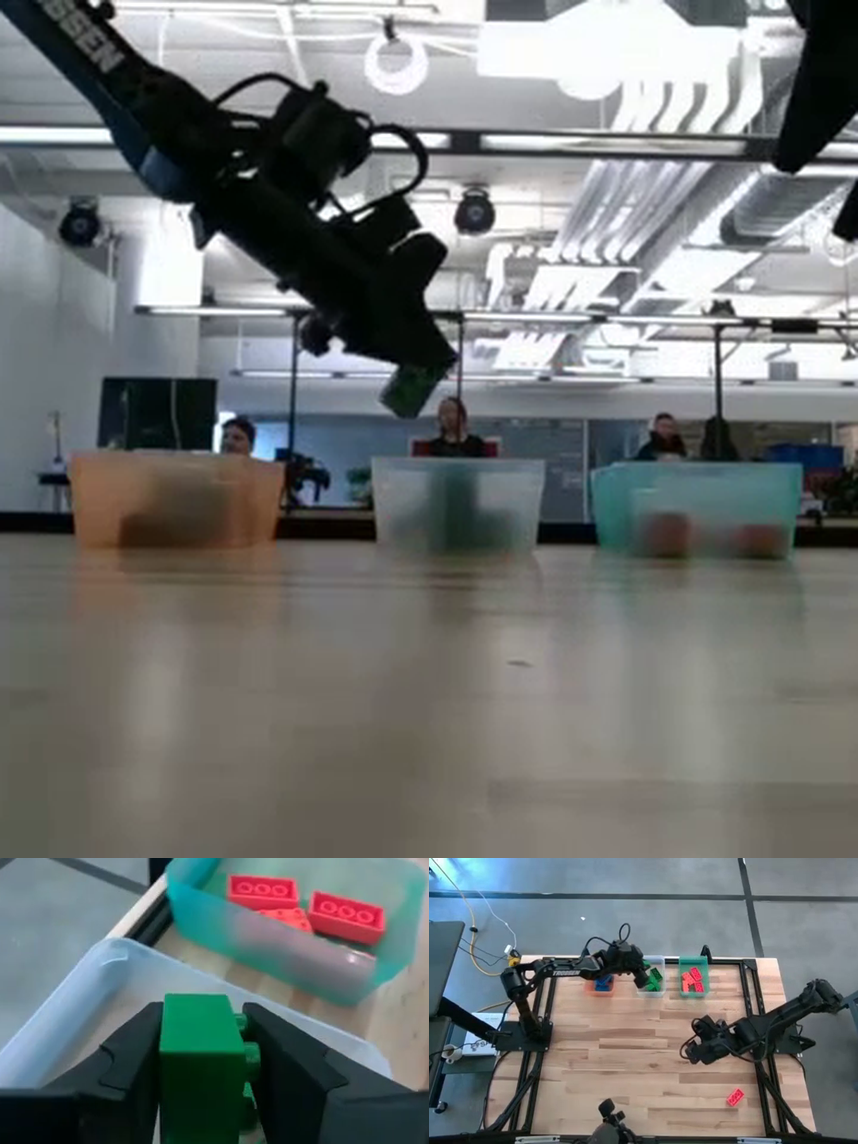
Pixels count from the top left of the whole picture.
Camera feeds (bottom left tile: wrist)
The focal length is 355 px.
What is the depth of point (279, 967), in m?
0.28
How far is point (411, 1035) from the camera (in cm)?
26.3
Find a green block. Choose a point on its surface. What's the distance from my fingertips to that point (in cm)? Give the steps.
Where the fingertips would meet: at (209, 1021), depth ≈ 11.0 cm
Green block: at (201, 1057), depth ≈ 7.8 cm
Forward = object depth - fingertip depth = 7.8 - 11.0 = -3.2 cm
Right of the fingertips ≈ -0.5 cm
Down from the fingertips ≈ 0.2 cm
Distance = √(forward² + right² + down²) = √((-3.2)² + (-0.5)² + 0.2²) = 3.2 cm
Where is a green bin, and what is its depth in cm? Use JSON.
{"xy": [201, 878], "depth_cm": 34.4}
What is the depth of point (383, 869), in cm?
30.5
